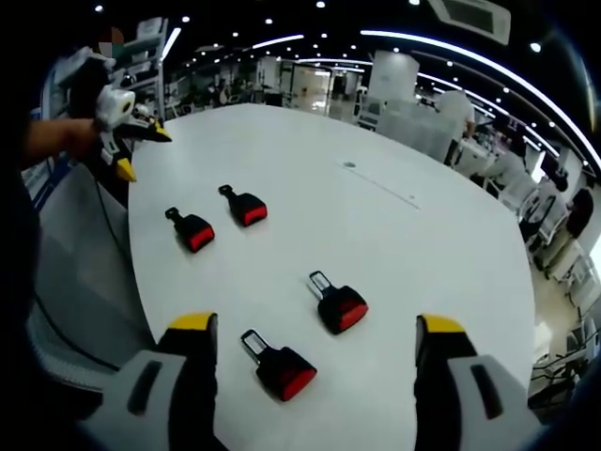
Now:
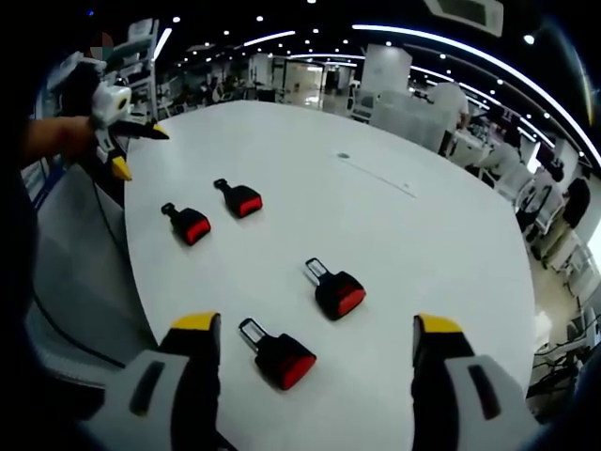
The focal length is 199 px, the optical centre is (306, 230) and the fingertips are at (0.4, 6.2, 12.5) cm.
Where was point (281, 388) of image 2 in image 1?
[281, 399]
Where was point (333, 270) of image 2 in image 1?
[337, 284]
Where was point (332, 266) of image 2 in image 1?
[336, 280]
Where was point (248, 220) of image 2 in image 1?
[252, 229]
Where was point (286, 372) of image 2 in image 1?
[287, 384]
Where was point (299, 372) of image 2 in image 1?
[299, 384]
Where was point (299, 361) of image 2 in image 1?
[299, 374]
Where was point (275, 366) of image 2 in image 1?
[276, 378]
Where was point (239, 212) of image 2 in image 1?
[244, 221]
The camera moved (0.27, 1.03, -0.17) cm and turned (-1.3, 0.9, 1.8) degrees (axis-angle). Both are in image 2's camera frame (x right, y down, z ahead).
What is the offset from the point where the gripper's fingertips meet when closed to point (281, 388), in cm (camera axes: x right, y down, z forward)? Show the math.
In image 1: (281, 399)
Lens distortion: too large to triangulate
Depth ≈ 14.8 cm
Right of the camera ≈ -2.5 cm
Down from the camera ≈ 15.5 cm
Offset = (right, down, depth) - fingertips = (-2.5, 15.5, 14.8) - (0.4, 6.2, 12.5) = (-2.9, 9.3, 2.3) cm
Is that point where the fingertips would close? no
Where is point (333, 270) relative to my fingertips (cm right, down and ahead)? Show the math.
In image 1: (337, 284)
Lens distortion: small
Without the rotation = (337, 284) rotated by (1.3, -0.9, -1.8) degrees = (335, 278)
Parallax in y = 278 - 270 = 8 px, too small to triangulate
Depth ≈ 27.3 cm
Right of the camera = (x - centre x) · depth / focal length = (333 - 306) · 27.3 / 199 = 3.7 cm
Down from the camera = (y - centre y) · depth / focal length = (270 - 230) · 27.3 / 199 = 5.5 cm
Offset = (right, down, depth) - fingertips = (3.7, 5.5, 27.3) - (0.4, 6.2, 12.5) = (3.3, -0.7, 14.8) cm
Is that point where the fingertips would close? no
